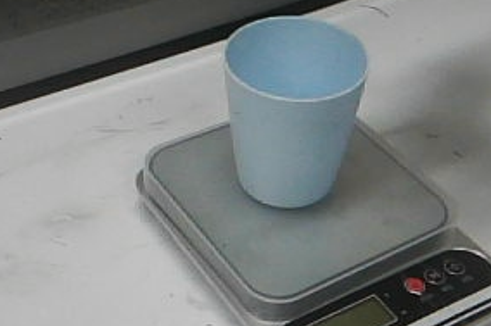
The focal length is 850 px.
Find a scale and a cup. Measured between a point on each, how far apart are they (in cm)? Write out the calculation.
Scale: at (358, 288), depth ≈ 45.7 cm
Cup: at (294, 68), depth ≈ 46.3 cm
Difference across the image ≈ 12.5 cm
Depth difference = 46.3 - 45.7 = 0.6 cm
Straight-line distance = √(difference across the image² + depth difference²) = √(12.5² + 0.6²) = 12.5 cm
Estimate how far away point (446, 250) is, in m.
0.483
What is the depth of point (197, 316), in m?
0.467
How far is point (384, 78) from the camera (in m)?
0.634
